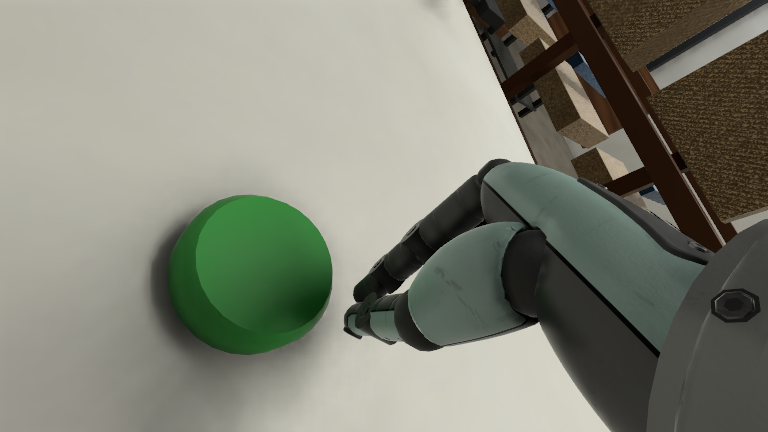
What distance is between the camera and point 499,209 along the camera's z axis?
9.4 centimetres

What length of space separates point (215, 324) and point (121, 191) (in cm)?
6.3

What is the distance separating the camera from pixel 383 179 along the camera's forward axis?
244 millimetres

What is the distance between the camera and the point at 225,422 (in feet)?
0.419

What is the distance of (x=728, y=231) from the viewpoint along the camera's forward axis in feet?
5.029

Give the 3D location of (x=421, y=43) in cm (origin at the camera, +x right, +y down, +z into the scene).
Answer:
(3.9, -18.1, 38.4)

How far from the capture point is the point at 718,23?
2.986 metres

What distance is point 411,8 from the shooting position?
0.406 m

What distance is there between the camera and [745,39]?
2926 millimetres

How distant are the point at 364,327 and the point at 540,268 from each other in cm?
7.2

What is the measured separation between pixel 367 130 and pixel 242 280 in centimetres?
15.5

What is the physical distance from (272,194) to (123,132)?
64mm

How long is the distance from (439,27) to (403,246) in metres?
0.388

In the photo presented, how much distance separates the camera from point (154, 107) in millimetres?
159

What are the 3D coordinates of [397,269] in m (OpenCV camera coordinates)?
(0.005, 0.021, 0.142)

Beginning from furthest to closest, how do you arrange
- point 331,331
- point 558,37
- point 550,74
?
point 558,37
point 550,74
point 331,331

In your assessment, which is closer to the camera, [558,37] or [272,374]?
[272,374]

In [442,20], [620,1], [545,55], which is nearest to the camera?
[442,20]

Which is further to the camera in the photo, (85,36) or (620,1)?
(620,1)

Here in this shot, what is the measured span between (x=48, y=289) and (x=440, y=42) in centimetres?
41.7

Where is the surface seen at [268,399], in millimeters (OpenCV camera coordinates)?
(-44, 70, 140)

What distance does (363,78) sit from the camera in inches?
11.04

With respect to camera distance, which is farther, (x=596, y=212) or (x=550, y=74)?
(x=550, y=74)
